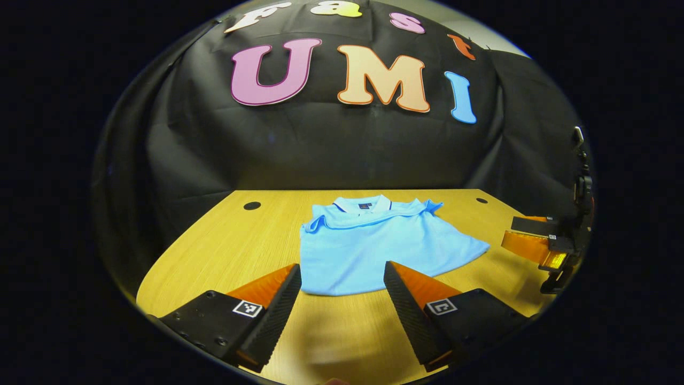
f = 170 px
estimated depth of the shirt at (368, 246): 28.7 cm
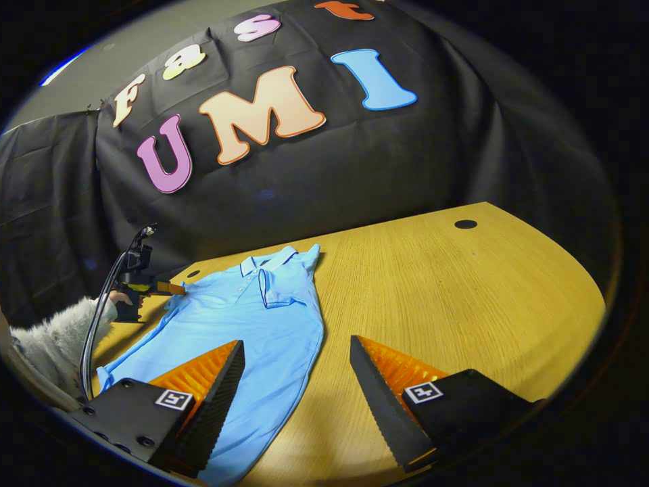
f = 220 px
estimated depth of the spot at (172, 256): 78.7 cm
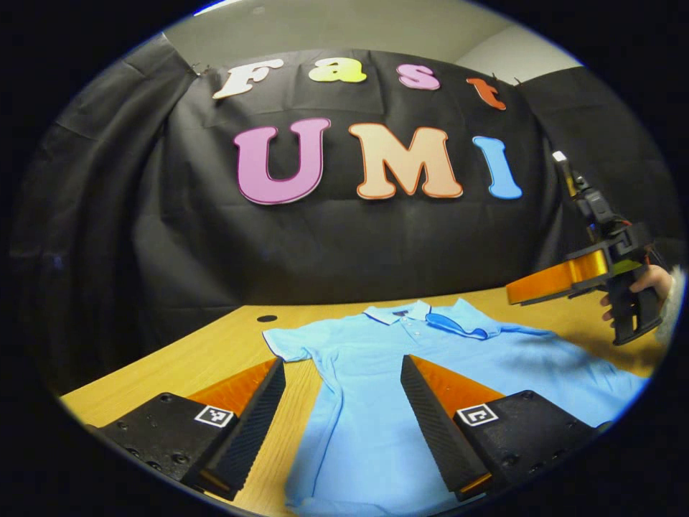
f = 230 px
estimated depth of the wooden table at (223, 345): 34.0 cm
